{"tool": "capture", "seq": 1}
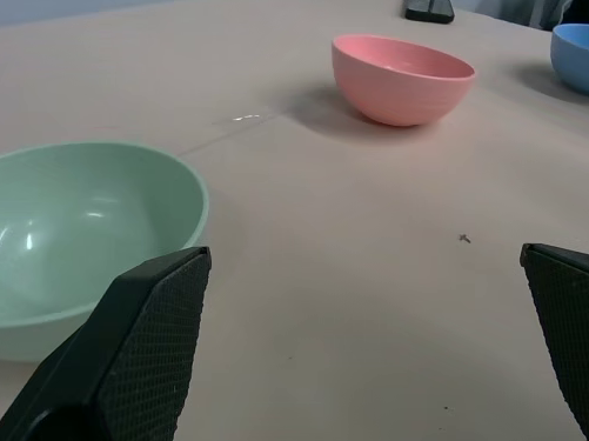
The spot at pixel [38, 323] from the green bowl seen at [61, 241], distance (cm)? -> Roughly 11.6 cm in a straight line.
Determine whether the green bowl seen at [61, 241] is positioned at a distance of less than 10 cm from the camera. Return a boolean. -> false
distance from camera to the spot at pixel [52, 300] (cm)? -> 23.9 cm from the camera.
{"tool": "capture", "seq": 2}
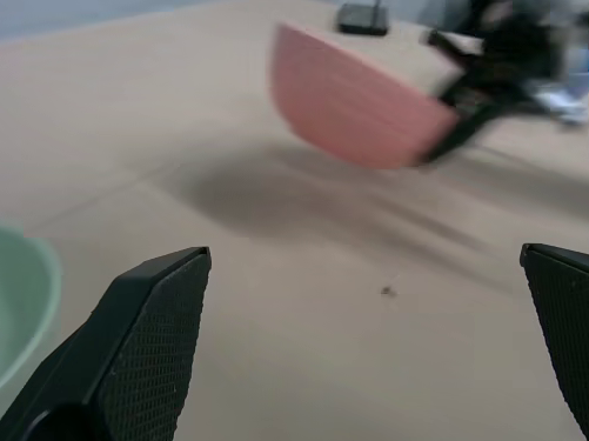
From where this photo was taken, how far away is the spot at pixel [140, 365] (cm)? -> 6.8 cm from the camera.
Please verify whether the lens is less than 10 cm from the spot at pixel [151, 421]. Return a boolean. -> true
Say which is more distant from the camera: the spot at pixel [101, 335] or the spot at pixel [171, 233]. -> The spot at pixel [171, 233] is the more distant one.
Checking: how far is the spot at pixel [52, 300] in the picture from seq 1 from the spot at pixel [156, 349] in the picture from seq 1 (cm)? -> Roughly 19.5 cm.
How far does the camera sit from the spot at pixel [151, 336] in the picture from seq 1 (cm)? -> About 7.1 cm.
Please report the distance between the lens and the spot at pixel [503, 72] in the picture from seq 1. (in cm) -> The camera is 55.5 cm from the spot at pixel [503, 72] in the picture from seq 1.
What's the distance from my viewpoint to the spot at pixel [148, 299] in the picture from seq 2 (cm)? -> The spot at pixel [148, 299] in the picture from seq 2 sits about 7.3 cm away.
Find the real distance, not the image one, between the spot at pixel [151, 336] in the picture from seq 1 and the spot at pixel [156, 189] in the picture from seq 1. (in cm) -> Roughly 20.5 cm.
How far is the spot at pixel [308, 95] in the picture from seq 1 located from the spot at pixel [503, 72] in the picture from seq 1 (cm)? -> approx 26.9 cm
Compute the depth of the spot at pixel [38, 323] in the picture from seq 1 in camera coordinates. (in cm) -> The depth is 16.5 cm.
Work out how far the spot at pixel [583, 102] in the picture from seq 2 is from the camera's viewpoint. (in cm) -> About 52.2 cm from the camera.
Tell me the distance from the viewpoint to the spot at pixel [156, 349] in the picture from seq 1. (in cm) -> Roughly 7.3 cm.
